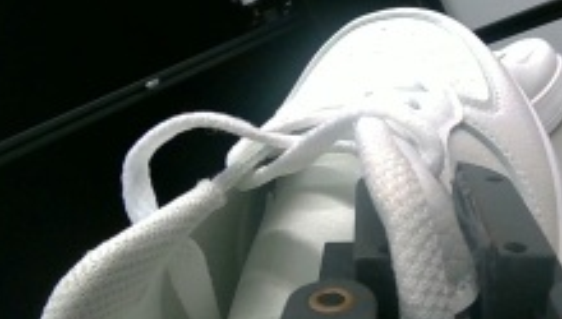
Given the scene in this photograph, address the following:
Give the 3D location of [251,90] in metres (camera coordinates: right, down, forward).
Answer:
(-0.067, -0.176, 1.469)

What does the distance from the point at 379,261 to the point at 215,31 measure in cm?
143.4

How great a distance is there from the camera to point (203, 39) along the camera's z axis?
144.0cm

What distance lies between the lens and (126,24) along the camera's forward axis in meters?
1.352

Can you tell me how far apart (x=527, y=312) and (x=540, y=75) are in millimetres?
367

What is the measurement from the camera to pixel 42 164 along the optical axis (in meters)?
1.202

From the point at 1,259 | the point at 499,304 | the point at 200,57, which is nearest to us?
the point at 499,304

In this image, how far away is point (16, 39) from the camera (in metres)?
1.231

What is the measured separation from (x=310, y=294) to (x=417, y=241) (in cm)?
1.9

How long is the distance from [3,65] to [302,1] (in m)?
0.732

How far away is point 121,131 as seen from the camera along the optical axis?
1.289 m

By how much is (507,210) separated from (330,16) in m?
1.552

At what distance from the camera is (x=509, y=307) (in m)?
0.071

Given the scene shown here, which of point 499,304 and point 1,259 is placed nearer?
point 499,304

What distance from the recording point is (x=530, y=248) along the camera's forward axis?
0.072m

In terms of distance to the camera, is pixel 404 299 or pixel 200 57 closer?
pixel 404 299

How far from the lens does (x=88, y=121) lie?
125.1 cm

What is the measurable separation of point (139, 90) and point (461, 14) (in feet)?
3.613

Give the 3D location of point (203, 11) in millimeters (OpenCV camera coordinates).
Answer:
(-184, -369, 1454)

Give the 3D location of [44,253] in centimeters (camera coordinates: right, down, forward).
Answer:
(-45.6, 18.9, 119.0)

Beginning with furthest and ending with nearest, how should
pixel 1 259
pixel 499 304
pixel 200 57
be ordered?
1. pixel 200 57
2. pixel 1 259
3. pixel 499 304

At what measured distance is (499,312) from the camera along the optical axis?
71 millimetres
